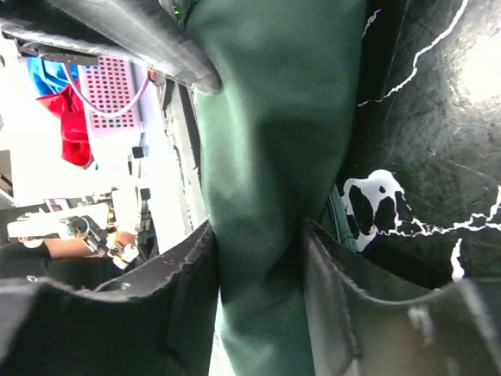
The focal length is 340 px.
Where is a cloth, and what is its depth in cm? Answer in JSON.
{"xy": [64, 105], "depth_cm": 69.0}
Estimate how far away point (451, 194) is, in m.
0.086
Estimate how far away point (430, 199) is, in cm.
9.2
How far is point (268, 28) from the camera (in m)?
0.099
